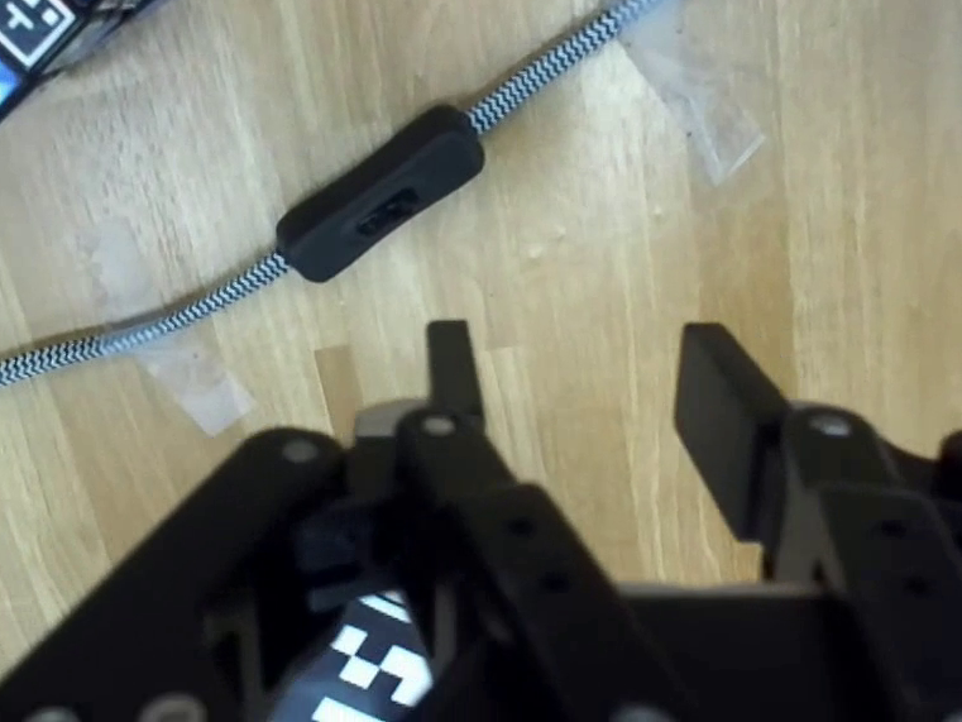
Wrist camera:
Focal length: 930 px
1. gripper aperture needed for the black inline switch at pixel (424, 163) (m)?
0.019 m
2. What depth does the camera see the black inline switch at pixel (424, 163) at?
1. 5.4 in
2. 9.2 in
2.
